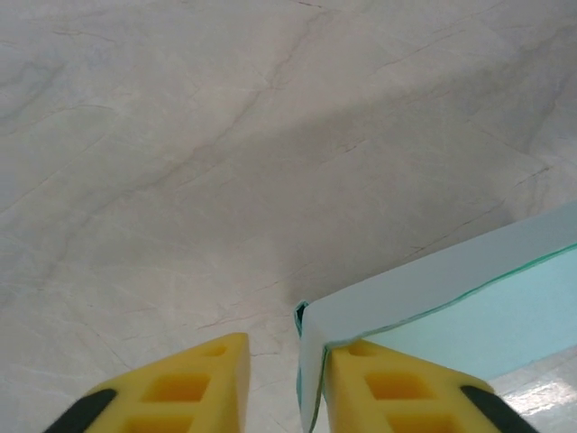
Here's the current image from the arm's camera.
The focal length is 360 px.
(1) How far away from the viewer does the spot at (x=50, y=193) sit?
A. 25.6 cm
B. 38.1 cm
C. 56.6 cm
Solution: A
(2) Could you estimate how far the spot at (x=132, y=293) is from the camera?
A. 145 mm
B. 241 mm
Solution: B
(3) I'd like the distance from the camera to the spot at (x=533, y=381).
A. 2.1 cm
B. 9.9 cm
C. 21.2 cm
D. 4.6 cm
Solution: C
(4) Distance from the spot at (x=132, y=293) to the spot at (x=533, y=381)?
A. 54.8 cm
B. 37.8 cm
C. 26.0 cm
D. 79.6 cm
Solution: C
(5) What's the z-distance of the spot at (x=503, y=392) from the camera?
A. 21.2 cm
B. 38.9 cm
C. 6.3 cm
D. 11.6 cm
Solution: A
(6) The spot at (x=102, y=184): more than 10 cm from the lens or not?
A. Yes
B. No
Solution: A
